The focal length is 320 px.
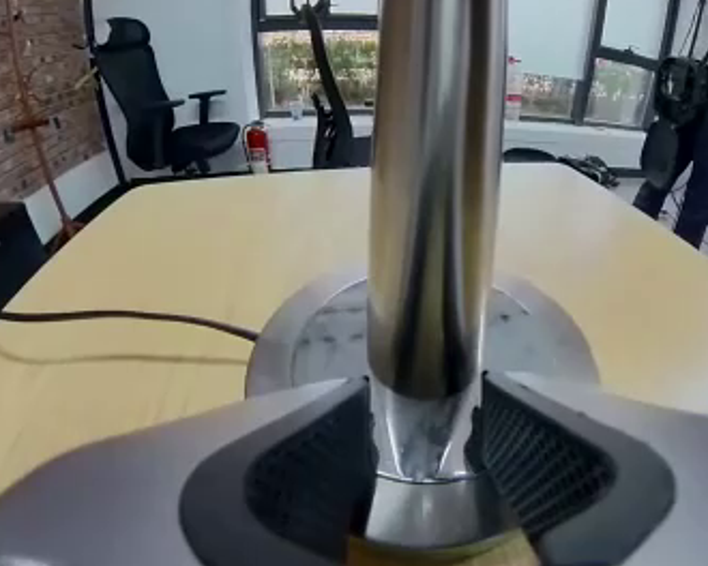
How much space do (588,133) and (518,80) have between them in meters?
0.80

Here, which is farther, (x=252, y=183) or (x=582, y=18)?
(x=582, y=18)

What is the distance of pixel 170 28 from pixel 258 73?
66.9cm

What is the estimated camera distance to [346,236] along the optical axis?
280mm

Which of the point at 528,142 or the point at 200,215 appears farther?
the point at 528,142

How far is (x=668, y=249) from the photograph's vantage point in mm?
209

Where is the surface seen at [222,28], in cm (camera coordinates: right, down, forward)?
(-88.7, -147.9, 158.5)

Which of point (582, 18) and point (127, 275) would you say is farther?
point (582, 18)

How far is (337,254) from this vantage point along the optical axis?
0.855 ft

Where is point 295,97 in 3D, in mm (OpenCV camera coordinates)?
(-486, -1344, 2167)

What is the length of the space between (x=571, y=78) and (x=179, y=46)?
2.93 meters

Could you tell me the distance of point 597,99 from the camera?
198.7 cm

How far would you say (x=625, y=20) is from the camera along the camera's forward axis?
1491 millimetres

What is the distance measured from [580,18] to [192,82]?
291.7 centimetres

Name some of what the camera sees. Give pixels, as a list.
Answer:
- polished steel lamp pole (438, 67)

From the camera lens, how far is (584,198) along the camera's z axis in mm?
299

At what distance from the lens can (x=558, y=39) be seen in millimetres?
1698

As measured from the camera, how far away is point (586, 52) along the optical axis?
1729 mm
